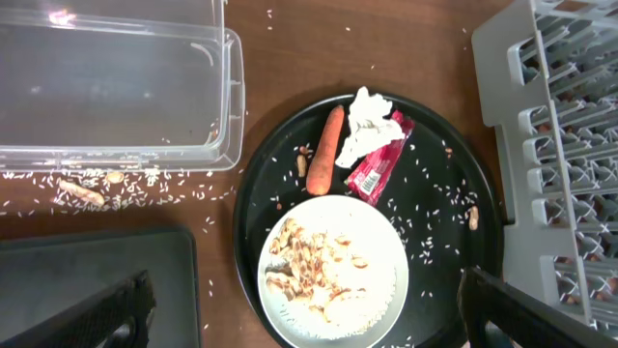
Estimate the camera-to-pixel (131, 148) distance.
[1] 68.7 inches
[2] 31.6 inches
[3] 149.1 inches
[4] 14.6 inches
[4] 14.6 inches
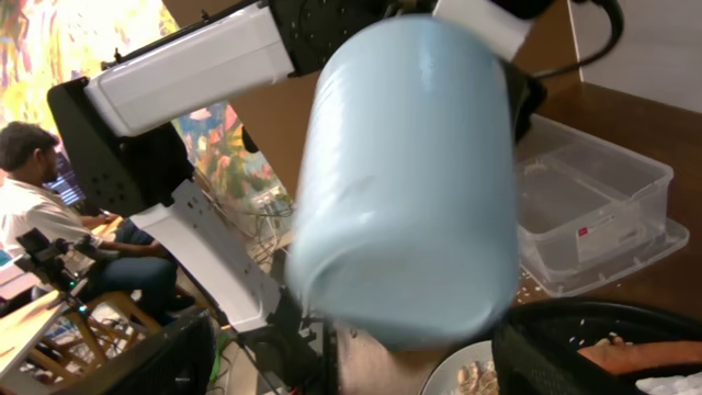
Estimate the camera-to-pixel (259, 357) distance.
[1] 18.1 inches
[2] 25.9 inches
[1] 18.1 inches
